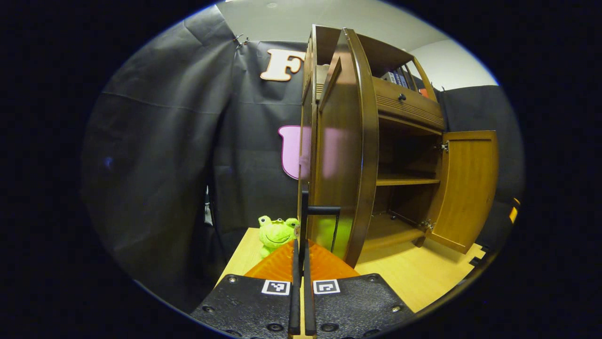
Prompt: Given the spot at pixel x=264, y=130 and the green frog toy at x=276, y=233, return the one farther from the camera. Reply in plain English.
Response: Between the spot at pixel x=264, y=130 and the green frog toy at x=276, y=233, the one lying at greater depth is the spot at pixel x=264, y=130.

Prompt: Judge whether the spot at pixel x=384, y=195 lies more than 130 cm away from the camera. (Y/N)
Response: N

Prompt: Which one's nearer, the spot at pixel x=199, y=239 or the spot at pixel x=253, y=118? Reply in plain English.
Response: In the depth comparison of the spot at pixel x=199, y=239 and the spot at pixel x=253, y=118, the closer one is the spot at pixel x=199, y=239.

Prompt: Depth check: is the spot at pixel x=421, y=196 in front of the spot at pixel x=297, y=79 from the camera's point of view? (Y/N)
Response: Y

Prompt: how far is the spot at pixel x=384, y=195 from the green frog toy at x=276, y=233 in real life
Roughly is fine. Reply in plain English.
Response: The vector from the green frog toy at x=276, y=233 to the spot at pixel x=384, y=195 has a length of 68 cm.

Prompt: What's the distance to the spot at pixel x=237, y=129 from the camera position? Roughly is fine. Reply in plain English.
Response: The z-distance from the camera to the spot at pixel x=237, y=129 is 65 cm.

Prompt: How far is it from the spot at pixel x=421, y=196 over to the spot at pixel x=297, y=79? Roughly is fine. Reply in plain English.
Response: Going straight from the spot at pixel x=421, y=196 to the spot at pixel x=297, y=79 covers 93 cm.

